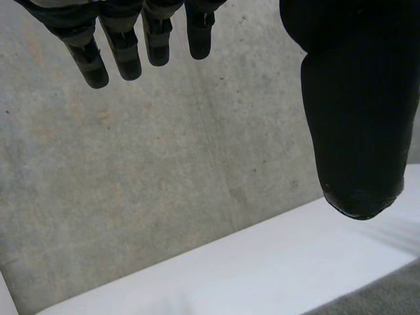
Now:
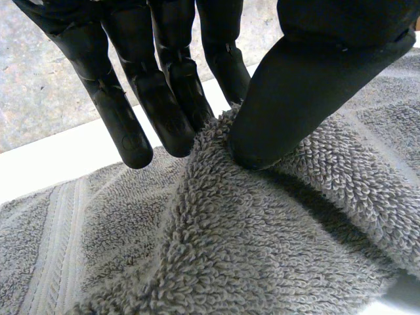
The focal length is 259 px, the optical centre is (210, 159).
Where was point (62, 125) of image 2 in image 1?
[166, 253]
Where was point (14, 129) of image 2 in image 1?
[132, 258]
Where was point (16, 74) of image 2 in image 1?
[140, 216]
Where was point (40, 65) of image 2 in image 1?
[157, 208]
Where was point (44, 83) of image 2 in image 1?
[158, 221]
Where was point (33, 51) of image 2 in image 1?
[154, 198]
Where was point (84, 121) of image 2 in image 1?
[183, 250]
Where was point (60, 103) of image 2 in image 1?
[167, 236]
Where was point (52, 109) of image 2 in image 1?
[160, 241]
